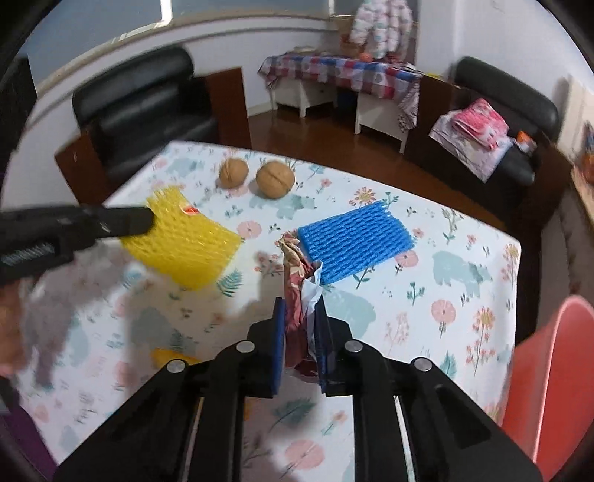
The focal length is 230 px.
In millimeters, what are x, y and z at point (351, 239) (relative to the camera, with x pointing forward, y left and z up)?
(184, -43, 4)

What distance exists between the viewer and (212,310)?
158 mm

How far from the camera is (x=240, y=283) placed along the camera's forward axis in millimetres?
173

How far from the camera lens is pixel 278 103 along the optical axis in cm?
181.7

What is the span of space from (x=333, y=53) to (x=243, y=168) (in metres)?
1.864

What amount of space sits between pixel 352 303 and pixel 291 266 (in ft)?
0.203

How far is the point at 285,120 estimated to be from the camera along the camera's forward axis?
1.659 m

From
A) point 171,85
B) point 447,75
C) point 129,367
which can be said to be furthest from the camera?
point 447,75

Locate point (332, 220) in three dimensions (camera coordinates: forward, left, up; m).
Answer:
(0.196, -0.029, 0.021)

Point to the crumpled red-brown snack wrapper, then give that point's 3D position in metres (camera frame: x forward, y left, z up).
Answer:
(297, 267), at (0.127, 0.001, -0.013)

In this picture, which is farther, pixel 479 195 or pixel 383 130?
pixel 383 130

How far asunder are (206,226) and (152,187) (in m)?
0.200

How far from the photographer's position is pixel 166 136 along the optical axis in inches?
31.78

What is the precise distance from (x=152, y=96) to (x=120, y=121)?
0.769ft

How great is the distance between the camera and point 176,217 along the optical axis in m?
0.143

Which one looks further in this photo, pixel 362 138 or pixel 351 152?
pixel 362 138

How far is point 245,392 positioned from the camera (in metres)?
0.064

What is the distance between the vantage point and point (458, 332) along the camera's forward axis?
13.4 cm

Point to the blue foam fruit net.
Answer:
(354,239)
